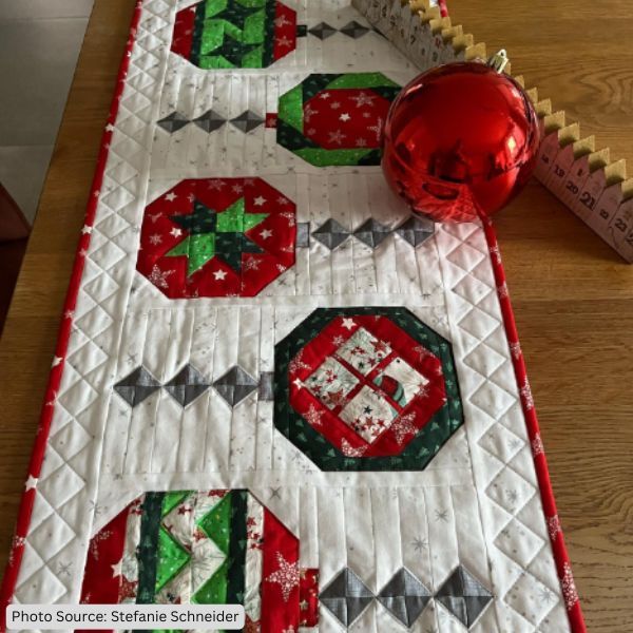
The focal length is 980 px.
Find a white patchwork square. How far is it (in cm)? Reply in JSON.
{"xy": [368, 414], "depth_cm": 79.7}
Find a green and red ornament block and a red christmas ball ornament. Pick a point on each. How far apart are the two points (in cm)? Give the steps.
Green and red ornament block: pixel (204, 559), depth ≈ 74.6 cm
Red christmas ball ornament: pixel (460, 140), depth ≈ 78.1 cm
Difference in the image plane ≈ 38.2 cm
Depth difference = 78.1 - 74.6 = 3.5 cm
Total distance = √(difference in the image plane² + depth difference²) = √(38.2² + 3.5²) = 38.4 cm
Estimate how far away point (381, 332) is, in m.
0.83
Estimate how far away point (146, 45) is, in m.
1.02
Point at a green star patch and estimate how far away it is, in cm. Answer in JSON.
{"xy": [216, 235], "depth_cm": 88.6}
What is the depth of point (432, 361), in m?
0.82
